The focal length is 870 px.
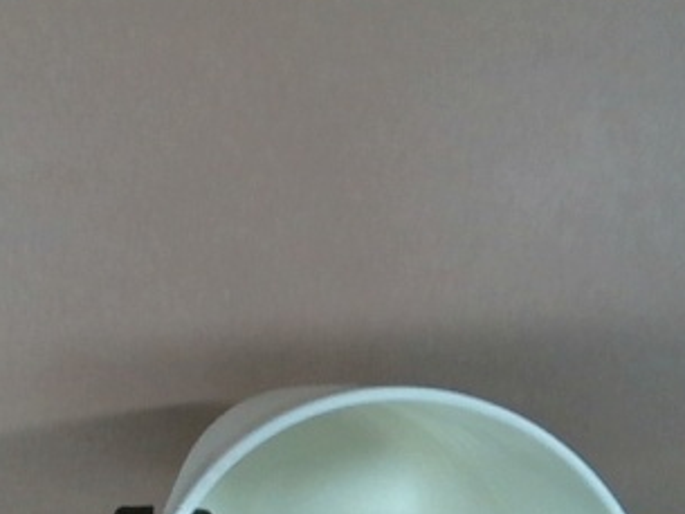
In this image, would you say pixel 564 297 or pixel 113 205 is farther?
pixel 564 297

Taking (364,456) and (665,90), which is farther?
(665,90)

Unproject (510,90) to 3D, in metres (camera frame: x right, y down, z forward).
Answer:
(0.045, -0.045, 0.245)

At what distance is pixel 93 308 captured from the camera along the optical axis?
0.21 metres

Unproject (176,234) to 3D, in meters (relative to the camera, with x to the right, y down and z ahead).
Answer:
(-0.043, -0.006, 0.220)

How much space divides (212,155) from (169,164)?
1.1 cm

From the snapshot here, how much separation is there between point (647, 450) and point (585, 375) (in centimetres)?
2.7

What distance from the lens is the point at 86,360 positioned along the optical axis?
212mm

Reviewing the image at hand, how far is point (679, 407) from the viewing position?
0.25 m

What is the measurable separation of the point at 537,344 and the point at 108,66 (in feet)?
0.44

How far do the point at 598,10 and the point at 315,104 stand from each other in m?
0.09

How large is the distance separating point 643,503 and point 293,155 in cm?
13.3

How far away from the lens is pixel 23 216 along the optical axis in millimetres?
211

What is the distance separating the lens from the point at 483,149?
0.24m

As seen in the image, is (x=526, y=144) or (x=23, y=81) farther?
(x=526, y=144)

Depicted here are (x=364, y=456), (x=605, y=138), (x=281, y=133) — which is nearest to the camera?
(x=364, y=456)

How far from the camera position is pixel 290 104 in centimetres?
23.0

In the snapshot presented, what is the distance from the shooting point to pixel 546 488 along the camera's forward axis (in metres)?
0.16

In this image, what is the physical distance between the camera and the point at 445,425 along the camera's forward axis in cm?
17.7

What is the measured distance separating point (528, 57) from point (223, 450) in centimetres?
15.0

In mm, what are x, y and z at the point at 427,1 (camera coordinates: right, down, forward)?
(22, -69, 241)

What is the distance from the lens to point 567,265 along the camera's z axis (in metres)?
0.24

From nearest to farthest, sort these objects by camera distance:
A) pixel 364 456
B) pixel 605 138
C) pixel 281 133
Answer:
pixel 364 456, pixel 281 133, pixel 605 138
